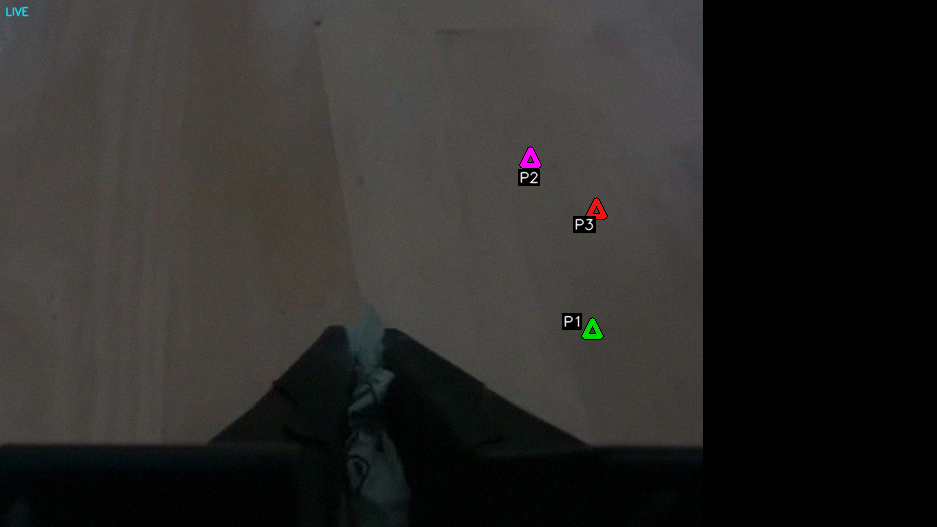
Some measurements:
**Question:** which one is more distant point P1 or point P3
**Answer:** point P3

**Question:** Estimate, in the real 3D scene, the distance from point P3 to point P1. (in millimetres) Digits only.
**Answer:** 41

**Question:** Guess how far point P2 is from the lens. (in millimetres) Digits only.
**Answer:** 154

